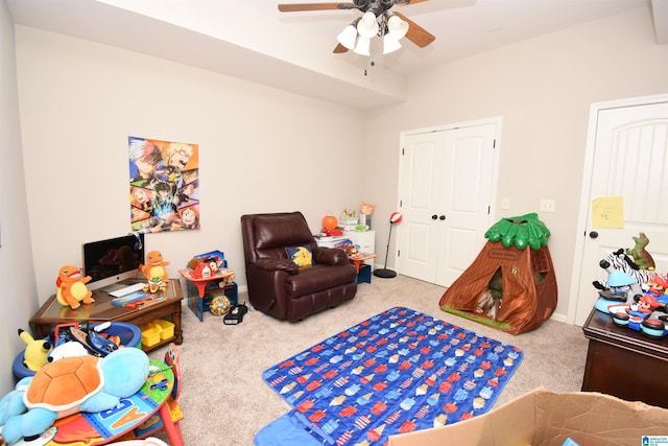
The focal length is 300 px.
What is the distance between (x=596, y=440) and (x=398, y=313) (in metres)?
2.39

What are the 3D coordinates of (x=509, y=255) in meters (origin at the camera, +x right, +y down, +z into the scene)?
(1.70, 0.31, 2.93)

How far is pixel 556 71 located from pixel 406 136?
1776 millimetres

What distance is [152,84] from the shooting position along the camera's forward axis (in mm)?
2875

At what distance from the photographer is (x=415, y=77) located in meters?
4.12

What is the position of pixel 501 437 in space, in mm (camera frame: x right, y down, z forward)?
(409, 522, 742)

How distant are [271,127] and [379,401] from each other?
3148 millimetres

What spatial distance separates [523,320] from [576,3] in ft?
8.92

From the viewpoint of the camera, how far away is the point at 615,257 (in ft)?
6.34

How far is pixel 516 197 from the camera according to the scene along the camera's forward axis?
3.35 meters

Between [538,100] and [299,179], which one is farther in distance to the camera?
[299,179]

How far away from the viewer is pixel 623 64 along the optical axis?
2639mm

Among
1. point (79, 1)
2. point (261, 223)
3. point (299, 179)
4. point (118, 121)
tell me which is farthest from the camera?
point (299, 179)

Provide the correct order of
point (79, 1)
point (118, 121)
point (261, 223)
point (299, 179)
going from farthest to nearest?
1. point (299, 179)
2. point (261, 223)
3. point (118, 121)
4. point (79, 1)

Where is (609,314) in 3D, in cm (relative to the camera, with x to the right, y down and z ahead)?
(148, 49, 164)

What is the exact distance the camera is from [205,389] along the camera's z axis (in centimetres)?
196

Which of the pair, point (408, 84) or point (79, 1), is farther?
point (408, 84)

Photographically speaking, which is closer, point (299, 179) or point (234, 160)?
point (234, 160)

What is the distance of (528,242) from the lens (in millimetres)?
2838

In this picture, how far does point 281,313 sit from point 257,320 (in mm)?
297

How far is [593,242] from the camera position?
2869mm

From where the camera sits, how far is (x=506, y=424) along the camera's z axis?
2.47ft

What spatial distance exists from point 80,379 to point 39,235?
6.01ft
